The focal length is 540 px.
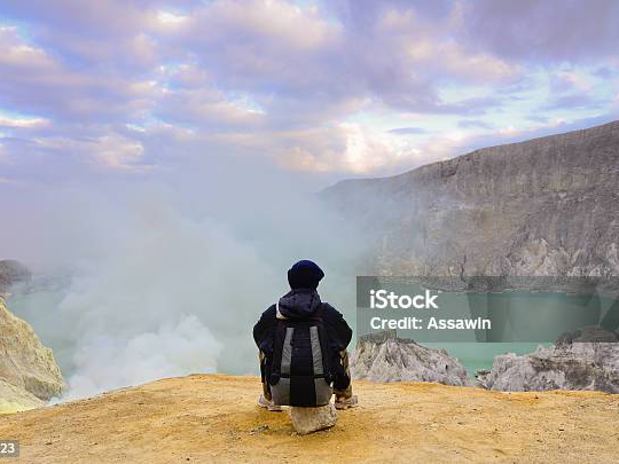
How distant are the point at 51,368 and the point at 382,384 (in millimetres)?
11788

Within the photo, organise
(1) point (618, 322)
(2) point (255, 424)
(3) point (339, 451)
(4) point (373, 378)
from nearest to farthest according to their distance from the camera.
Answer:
(3) point (339, 451)
(2) point (255, 424)
(4) point (373, 378)
(1) point (618, 322)

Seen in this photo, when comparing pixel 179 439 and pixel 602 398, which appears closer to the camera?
pixel 179 439

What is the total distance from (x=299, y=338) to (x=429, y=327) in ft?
198

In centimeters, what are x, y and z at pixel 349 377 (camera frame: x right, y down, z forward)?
(50, 184, 683)

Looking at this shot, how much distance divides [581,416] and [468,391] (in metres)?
2.27

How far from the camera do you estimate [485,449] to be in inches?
236

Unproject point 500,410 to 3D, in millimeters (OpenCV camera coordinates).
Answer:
(2736, 2570, 7815)

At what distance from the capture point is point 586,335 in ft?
110

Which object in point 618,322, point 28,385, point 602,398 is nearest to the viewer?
point 602,398

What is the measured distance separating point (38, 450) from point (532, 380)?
25164 mm

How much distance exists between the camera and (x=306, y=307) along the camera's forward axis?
247 inches

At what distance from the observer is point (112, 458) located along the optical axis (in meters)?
5.91

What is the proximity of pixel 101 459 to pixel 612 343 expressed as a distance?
1335 inches

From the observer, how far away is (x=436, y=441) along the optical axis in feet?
20.4

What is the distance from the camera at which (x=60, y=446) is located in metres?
6.54

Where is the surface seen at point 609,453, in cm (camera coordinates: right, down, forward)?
(325, 240, 595)

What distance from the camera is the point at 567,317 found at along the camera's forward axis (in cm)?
7313

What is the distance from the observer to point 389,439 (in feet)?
20.6

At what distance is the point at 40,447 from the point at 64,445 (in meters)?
0.29

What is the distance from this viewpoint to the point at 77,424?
7.54m

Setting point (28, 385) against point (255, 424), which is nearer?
point (255, 424)

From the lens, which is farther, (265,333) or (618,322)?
(618,322)
